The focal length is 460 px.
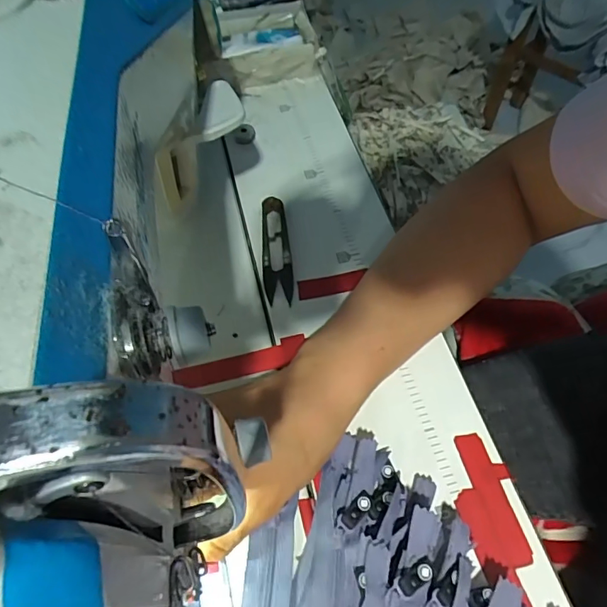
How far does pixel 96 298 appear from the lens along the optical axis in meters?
0.105

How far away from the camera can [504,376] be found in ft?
1.592

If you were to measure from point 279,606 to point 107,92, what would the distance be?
0.827ft

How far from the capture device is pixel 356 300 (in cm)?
30.1

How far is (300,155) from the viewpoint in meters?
0.432

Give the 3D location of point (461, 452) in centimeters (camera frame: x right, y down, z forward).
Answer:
(9.9, 9.4, 29.1)

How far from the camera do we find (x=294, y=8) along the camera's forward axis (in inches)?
19.70

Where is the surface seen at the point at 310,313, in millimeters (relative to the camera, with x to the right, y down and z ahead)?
(5, 7, 343)

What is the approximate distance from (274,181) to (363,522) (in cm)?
28.6

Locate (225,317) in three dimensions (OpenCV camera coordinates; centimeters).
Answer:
(-5.7, 1.0, 34.0)

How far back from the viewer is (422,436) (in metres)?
0.296

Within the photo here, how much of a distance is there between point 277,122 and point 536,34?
1573 millimetres

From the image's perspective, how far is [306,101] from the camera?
1.597ft

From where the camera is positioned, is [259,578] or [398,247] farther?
[398,247]

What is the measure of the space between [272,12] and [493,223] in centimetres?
34.8

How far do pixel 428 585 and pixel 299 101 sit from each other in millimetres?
439

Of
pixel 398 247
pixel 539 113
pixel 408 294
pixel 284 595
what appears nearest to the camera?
pixel 284 595

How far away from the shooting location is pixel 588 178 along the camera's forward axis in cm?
28.5

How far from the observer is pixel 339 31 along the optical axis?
1.910 meters

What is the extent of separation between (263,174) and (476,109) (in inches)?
61.69

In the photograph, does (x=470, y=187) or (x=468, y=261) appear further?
(x=470, y=187)

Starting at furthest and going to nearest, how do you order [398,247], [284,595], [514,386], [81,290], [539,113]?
[539,113], [514,386], [398,247], [284,595], [81,290]
